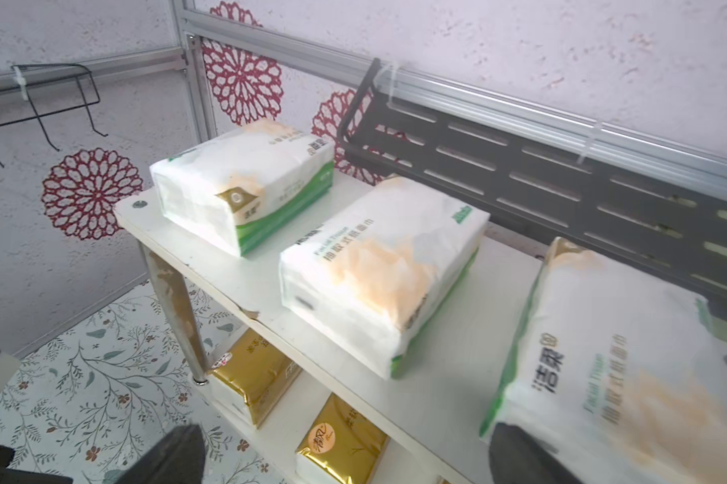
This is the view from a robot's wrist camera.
<question>How far should I advance the hand so its fingertips are level with the outer white pack at pixel [241, 182]?
A) 63.7 centimeters
B) 18.5 centimeters
C) 34.4 centimeters</question>
<answer>B) 18.5 centimeters</answer>
<question>Would the inner white pack at pixel [368, 274] remain out ahead of the end effector after it moves 7 centimeters forward?
A) No
B) Yes</question>
<answer>B) Yes</answer>
<question>The gripper must shift which way to line up with the outer white pack at pixel [241, 182], left or right?
A) left
B) right</question>
<answer>A) left</answer>
<question>Vertical misalignment, gripper frame, to the outer white pack at pixel [241, 182]: how much and which way?
A) up: 2.1 centimeters
B) down: 2.1 centimeters</question>
<answer>A) up: 2.1 centimeters</answer>
<question>Work out how far left or right the inner white pack at pixel [368, 274] is from the claw.</question>
<answer>right: 1.2 centimeters</answer>
